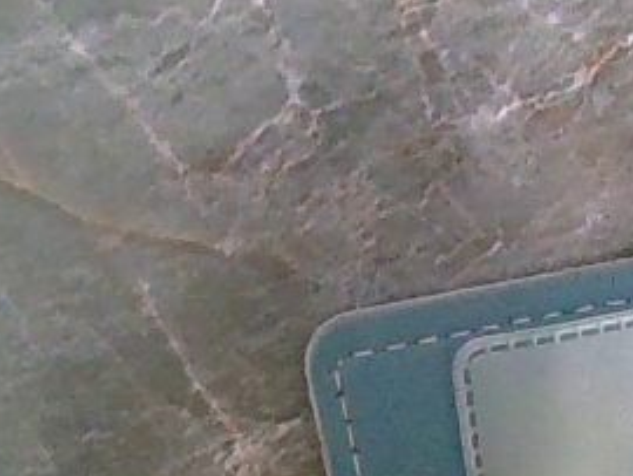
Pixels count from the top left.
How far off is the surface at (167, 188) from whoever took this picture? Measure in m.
It's 0.086 m away.
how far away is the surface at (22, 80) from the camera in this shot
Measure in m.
Looks like 0.085 m.
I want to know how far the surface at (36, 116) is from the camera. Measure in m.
0.085 m.
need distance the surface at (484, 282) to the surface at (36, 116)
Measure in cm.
It comes to 4.3 cm.
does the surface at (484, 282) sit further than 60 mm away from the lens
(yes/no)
Yes
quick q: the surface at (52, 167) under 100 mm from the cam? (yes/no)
Yes
